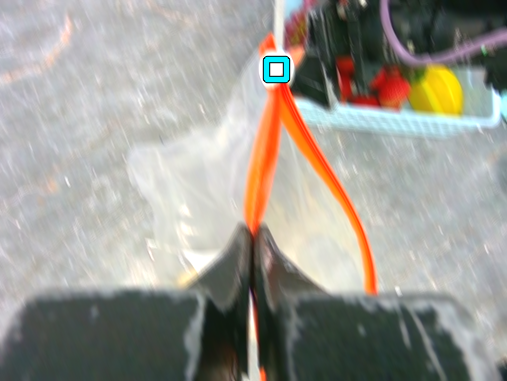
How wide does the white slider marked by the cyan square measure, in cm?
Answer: 1.6 centimetres
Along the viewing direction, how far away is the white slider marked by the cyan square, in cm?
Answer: 14.5 centimetres
